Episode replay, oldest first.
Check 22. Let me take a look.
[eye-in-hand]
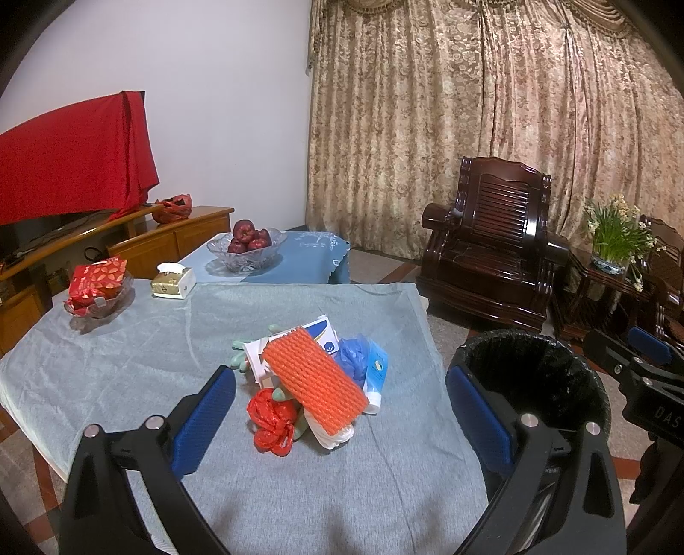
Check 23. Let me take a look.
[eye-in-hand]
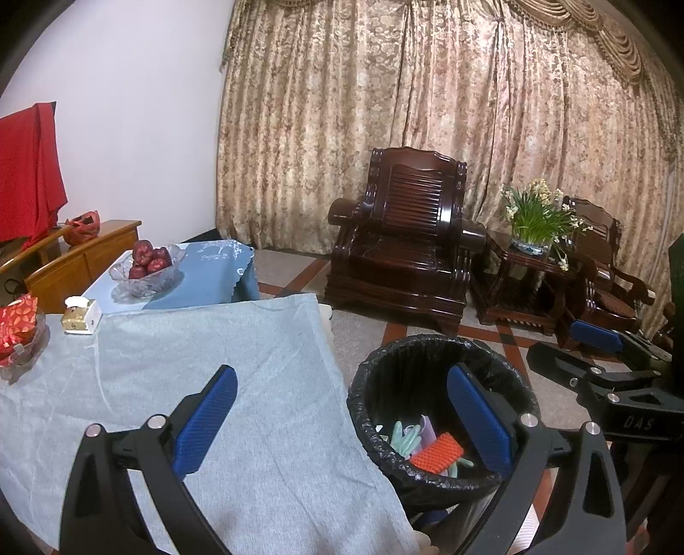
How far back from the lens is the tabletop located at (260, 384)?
approx. 16.2 inches

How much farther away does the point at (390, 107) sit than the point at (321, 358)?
approx. 45.5 inches

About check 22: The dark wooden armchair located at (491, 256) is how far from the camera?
approx. 56.9 inches

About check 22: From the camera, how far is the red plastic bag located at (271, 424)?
approx. 11.0 inches

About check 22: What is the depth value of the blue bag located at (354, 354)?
approx. 14.1 inches

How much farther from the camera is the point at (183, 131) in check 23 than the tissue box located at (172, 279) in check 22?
40.6 inches

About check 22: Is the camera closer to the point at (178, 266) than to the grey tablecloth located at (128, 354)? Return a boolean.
false

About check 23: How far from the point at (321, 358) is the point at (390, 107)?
approx. 76.1 inches

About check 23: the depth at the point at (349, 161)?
approx. 75.3 inches

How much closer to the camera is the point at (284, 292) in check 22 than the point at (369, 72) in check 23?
34.7 inches

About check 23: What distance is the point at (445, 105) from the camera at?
approx. 58.7 inches

